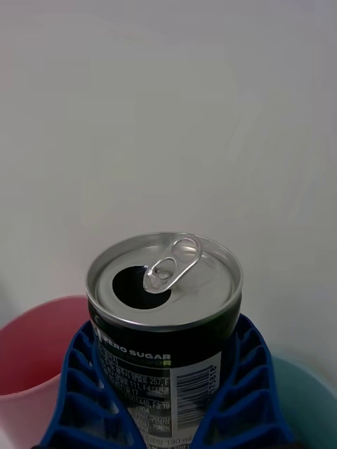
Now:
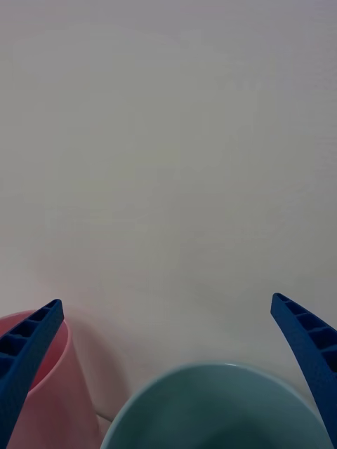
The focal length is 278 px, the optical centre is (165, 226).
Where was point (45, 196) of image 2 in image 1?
[83, 189]
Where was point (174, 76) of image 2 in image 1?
[196, 66]
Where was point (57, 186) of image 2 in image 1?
[94, 179]
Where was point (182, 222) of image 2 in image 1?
[209, 210]
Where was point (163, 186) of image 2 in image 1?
[190, 175]
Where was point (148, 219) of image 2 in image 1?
[177, 208]
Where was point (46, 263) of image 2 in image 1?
[87, 251]
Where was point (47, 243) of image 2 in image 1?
[87, 232]
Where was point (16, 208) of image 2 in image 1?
[59, 201]
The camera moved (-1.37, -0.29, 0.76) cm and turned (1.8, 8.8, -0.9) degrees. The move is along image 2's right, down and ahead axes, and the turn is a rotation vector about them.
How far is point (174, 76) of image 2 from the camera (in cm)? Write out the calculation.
Match in image 1: (196, 66)
Lens distortion: small
Without the rotation = (196, 66) rotated by (-1.8, -8.8, 0.9) degrees = (155, 78)
Disparity in x = 155 - 174 = -19 px
Pixels from centre = 155 - 165 = -10 px
Depth = (focal length * move right - pixels from centre * move ahead) / disparity = (278 * (-1.37) - (-10) * 0.76) / (-19) = (-380.86 - (-7.6)) / (-19) = -373.26 / (-19) = 19.6 cm
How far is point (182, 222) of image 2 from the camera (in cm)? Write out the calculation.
Match in image 1: (209, 210)
Lens distortion: small
Without the rotation = (209, 210) rotated by (-1.8, -8.8, 0.9) degrees = (166, 219)
Disparity in x = 166 - 182 = -16 px
Pixels from centre = 166 - 165 = 1 px
Depth = (focal length * move right - pixels from centre * move ahead) / disparity = (278 * (-1.37) - 1 * 0.76) / (-16) = (-380.86 - 0.76) / (-16) = -381.62 / (-16) = 23.9 cm
